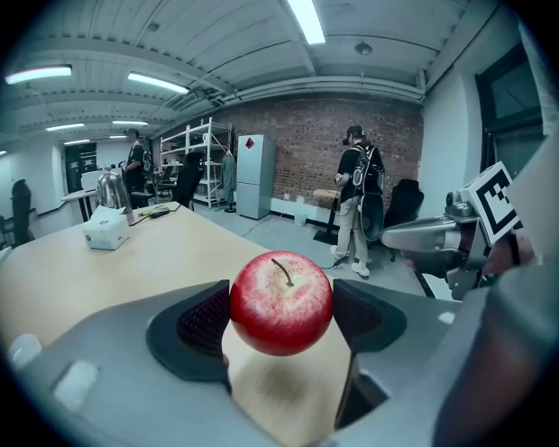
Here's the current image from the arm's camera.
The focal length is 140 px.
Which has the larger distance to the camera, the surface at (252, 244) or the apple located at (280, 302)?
surface at (252, 244)

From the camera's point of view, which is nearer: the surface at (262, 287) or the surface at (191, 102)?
surface at (262, 287)

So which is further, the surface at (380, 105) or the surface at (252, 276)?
surface at (380, 105)

